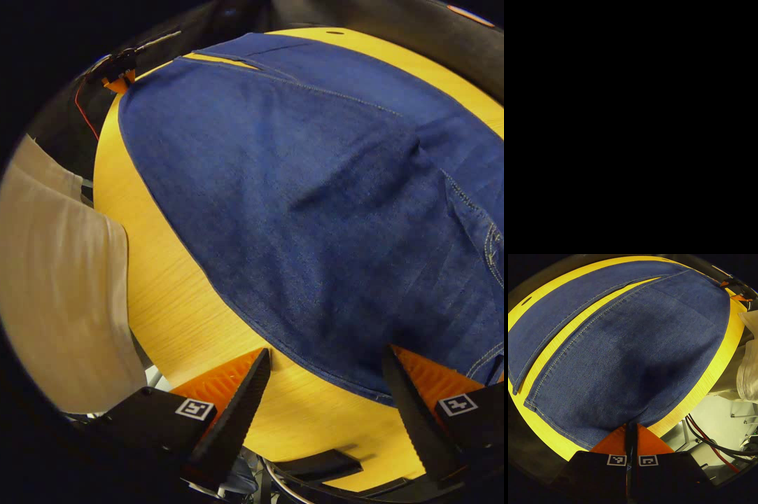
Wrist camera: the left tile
- Which is farther out, the spot at 347,315 or the counter at 186,308?
- the counter at 186,308
- How far does the camera sit from the spot at 473,271 in inches?
- 4.0 inches
- Taking depth into account, what's the distance between the counter at 186,308 and the spot at 467,179 in inches?
- 10.3 inches
- How far into the scene is the spot at 467,179, counting from the camera in inches?
- 4.6 inches
- Tell me how far it is between the spot at 451,245 and the spot at 502,176. (in inches)
- 5.4 inches
- need distance the spot at 473,271 to the spot at 465,290
(in inches)
- 0.7 inches
- What is the depth value of the spot at 258,204 in inches?
- 6.0 inches
